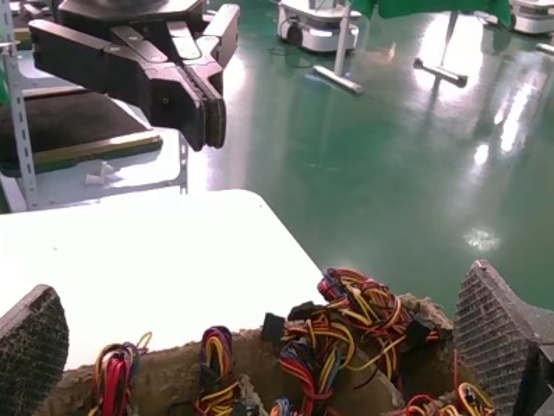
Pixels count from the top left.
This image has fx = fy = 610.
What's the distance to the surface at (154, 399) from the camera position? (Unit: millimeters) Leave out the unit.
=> 465
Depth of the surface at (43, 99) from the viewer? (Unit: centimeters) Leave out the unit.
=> 214
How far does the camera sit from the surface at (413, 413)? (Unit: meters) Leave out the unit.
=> 0.47
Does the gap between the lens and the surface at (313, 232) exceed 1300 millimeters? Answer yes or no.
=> yes
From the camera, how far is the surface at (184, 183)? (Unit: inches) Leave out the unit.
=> 75
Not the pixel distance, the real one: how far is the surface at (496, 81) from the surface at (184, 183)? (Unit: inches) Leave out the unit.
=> 105
